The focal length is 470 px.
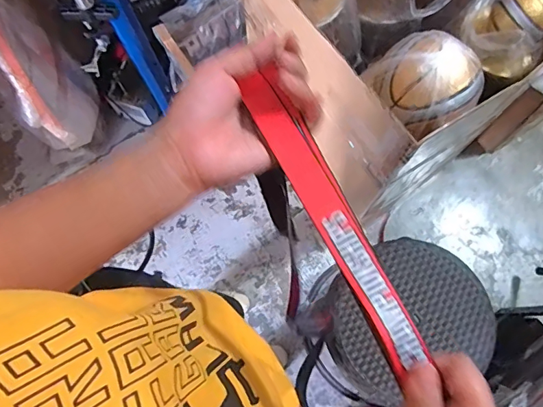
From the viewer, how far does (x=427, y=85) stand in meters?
0.72

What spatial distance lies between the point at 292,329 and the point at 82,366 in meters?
1.08

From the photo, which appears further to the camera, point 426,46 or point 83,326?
point 426,46

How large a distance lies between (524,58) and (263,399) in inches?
27.98

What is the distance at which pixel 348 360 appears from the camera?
86.3cm

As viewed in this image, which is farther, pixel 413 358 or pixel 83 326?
pixel 413 358

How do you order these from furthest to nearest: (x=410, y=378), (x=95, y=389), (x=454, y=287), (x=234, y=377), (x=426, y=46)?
(x=454, y=287) → (x=426, y=46) → (x=234, y=377) → (x=410, y=378) → (x=95, y=389)

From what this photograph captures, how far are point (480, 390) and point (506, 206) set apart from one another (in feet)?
4.13

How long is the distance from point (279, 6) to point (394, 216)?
80.3 cm

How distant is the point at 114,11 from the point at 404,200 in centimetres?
94.8

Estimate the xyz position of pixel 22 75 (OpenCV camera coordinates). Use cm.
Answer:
(-50.1, -25.7, 95.2)

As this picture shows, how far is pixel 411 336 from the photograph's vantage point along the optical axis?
30.4 cm

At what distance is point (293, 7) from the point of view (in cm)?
76.2

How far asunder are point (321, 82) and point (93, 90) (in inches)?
32.65

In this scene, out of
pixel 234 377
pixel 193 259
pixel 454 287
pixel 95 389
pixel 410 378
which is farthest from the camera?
pixel 193 259

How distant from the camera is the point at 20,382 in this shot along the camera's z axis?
218 millimetres

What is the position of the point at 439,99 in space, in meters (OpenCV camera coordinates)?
(0.262, -0.162, 0.724)

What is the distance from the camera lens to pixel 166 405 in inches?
10.85

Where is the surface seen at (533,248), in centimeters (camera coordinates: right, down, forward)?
(77.1, 13.2, 137.1)

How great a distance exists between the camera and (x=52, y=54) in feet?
3.79

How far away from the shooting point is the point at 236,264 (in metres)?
1.35

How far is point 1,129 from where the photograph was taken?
1470mm

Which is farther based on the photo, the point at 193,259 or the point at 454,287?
the point at 193,259
